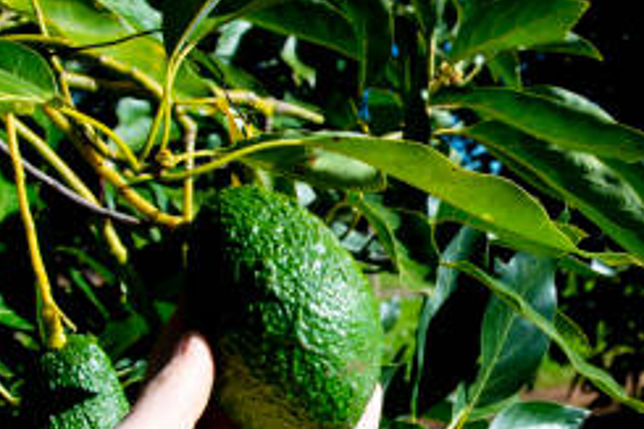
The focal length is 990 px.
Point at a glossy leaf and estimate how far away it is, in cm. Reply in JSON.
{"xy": [432, 180], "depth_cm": 34.4}
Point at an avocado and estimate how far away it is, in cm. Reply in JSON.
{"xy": [282, 319], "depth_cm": 38.8}
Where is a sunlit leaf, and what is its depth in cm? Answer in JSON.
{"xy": [553, 119], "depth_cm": 43.6}
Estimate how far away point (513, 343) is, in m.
0.540
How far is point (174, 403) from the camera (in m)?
0.391
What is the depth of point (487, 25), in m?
0.471
